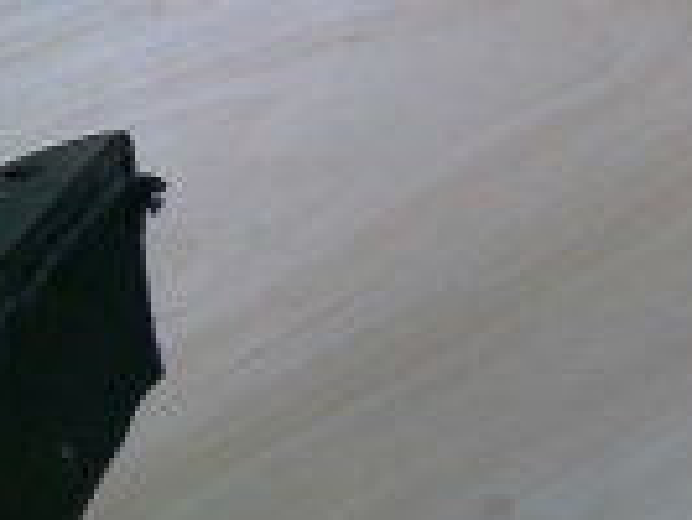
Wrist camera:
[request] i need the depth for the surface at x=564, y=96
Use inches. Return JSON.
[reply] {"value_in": 10.8}
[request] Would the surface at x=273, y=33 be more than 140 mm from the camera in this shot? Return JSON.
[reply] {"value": true}
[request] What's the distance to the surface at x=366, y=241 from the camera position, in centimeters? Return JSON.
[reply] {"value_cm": 26.4}
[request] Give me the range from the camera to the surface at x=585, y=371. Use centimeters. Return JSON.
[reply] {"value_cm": 27.4}
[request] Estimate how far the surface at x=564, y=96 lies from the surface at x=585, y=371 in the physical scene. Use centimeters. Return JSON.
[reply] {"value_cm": 6.8}
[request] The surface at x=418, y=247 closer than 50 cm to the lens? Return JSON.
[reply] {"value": true}
